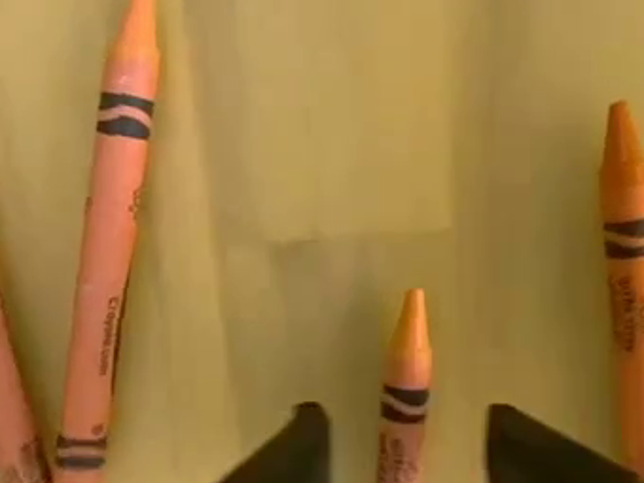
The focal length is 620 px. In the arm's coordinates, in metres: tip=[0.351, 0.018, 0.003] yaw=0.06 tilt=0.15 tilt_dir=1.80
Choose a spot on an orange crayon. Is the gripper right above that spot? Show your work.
Orange crayon: at (393, 466)
Where the gripper would land: (419, 423)
Offset right in the image ≈ -0.005 m
Offset up in the image ≈ -0.009 m
Image right, in the arm's axes = (cos(yaw), sin(yaw)) = (cos(0.06), sin(0.06)) = (0.998, 0.060)
Image up, in the arm's axes = (-sin(yaw), cos(yaw)) = (-0.060, 0.998)
Move = offset right · image right + offset up · image up = -0.005 · (0.998, 0.060) + (-0.009) · (-0.060, 0.998) = (-0.004, -0.009) m
Target = tip + move = (0.351, 0.018) + (-0.004, -0.009) = (0.347, 0.009) m
Distance to move = √((-0.004)² + (-0.009)²) = 0.010 m
Lined up (within 0.02 m)? 0.010 < 0.02, so yes
